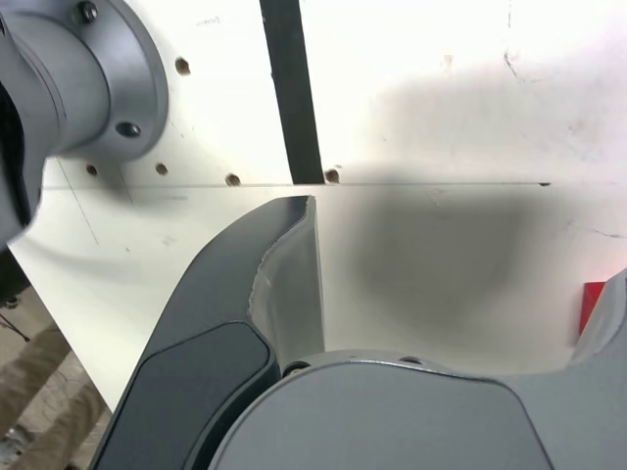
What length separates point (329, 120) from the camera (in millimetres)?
207

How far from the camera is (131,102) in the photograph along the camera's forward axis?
21.3 cm

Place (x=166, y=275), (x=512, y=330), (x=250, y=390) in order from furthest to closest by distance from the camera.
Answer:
(x=166, y=275)
(x=512, y=330)
(x=250, y=390)

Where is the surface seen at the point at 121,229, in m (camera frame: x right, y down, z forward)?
(-0.145, -0.005, 0.292)

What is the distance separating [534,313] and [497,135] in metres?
0.119

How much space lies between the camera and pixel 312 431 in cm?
5.4

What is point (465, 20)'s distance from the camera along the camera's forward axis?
168 millimetres

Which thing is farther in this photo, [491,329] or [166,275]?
[166,275]

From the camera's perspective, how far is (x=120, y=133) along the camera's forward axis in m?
0.223

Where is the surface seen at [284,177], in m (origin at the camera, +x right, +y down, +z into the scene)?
(-0.016, -0.035, 0.232)

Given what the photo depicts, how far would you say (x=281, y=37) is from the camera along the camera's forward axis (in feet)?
0.627

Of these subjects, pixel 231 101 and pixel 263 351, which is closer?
pixel 263 351

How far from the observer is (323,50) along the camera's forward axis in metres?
0.189

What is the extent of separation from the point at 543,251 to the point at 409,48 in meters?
0.133

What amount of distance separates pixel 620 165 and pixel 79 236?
361 millimetres

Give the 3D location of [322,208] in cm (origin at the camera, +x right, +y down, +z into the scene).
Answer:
(0.8, -1.7, 23.6)

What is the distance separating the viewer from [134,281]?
0.320 metres

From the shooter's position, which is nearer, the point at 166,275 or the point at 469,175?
the point at 469,175

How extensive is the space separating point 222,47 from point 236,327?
0.176 meters

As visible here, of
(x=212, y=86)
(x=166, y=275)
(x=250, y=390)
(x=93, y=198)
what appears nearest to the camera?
(x=250, y=390)

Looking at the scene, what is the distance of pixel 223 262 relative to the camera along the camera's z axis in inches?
3.60

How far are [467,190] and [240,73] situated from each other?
0.138 metres
